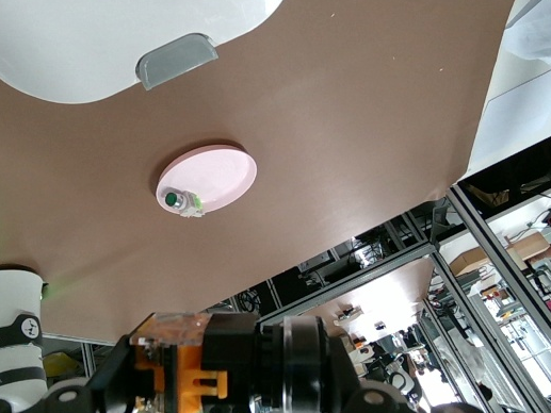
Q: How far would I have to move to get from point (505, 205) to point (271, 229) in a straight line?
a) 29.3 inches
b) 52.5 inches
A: b)
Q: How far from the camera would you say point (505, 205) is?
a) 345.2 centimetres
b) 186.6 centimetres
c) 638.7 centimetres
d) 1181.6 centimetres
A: b)
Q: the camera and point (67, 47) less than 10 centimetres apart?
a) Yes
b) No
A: b)
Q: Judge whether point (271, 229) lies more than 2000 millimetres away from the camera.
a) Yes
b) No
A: b)
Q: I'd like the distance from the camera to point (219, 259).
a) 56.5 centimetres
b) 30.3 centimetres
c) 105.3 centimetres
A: c)
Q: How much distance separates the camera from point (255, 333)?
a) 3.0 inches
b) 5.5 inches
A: b)
